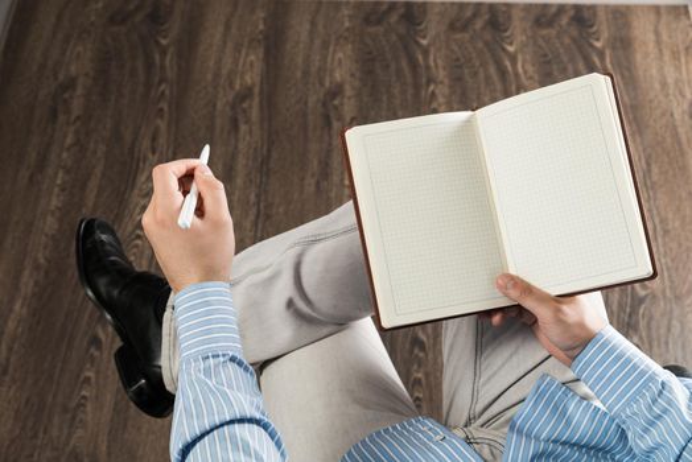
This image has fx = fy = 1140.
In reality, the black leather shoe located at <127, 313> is 3.6 inches wide.
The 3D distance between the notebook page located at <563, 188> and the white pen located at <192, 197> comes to 15.1 inches.
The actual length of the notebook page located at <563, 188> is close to 8.3 inches.
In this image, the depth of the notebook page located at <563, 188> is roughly 46.5 inches.
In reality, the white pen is 0.4 inches wide.
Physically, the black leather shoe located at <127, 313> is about 11.2 inches in length.
